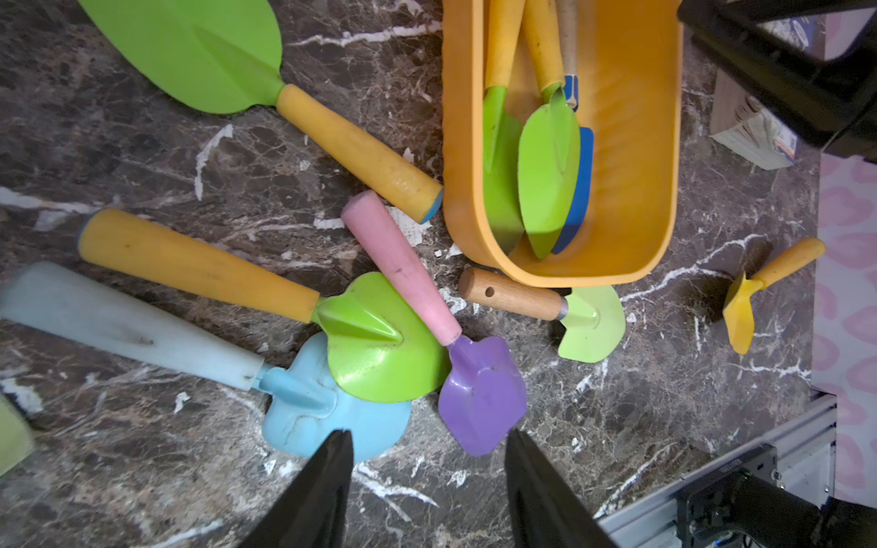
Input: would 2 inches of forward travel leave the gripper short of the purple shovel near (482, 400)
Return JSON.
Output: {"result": true}
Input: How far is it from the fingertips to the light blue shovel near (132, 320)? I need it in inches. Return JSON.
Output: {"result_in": 5.8}
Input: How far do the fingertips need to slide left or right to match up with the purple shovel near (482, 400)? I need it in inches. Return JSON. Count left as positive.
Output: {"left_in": -1.5}
